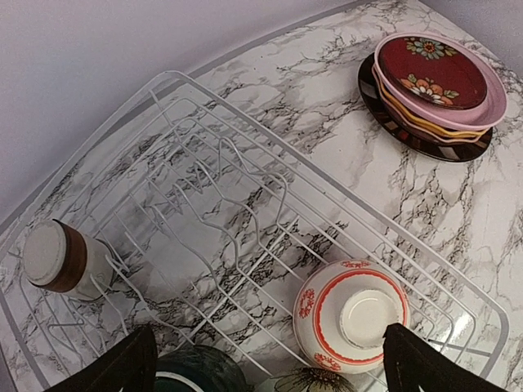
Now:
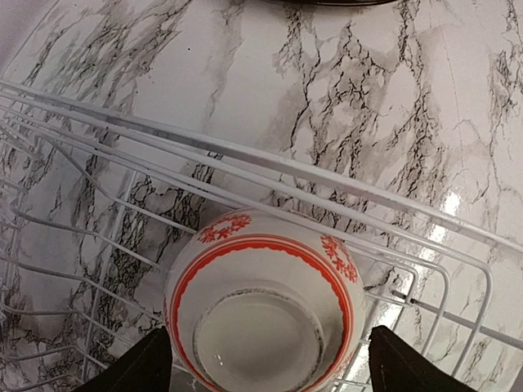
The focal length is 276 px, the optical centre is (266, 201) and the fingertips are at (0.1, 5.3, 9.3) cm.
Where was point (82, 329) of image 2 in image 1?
[197, 302]
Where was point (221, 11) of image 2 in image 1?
[364, 132]
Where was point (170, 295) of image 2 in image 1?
[320, 287]
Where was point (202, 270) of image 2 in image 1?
[347, 279]
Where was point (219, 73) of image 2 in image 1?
[355, 174]
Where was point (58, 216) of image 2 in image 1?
[212, 218]
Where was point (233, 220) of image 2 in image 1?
[361, 261]
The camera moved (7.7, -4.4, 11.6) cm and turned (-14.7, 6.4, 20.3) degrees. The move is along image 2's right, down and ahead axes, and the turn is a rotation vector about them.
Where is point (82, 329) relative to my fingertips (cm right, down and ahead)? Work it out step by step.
Match in image 1: (197, 302)
Lens distortion: too large to triangulate
Depth by eye ≈ 17.8 cm
Right of the camera ≈ -15.4 cm
Down from the camera ≈ 10.7 cm
Offset = (right, down, depth) - fingertips = (-15.4, 10.7, 17.8) - (0.1, 5.3, 9.3) = (-15.5, 5.4, 8.5) cm
Between the fingers? no
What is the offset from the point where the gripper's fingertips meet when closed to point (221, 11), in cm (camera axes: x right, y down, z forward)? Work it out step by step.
Match in image 1: (364, 132)
Lens distortion: too large to triangulate
Depth by eye ≈ 19.7 cm
Right of the camera ≈ -3.8 cm
Down from the camera ≈ -16.4 cm
Offset = (right, down, depth) - fingertips = (-3.8, -16.4, 19.7) - (0.1, 5.3, 9.3) = (-3.9, -21.7, 10.4) cm
Between the fingers? no
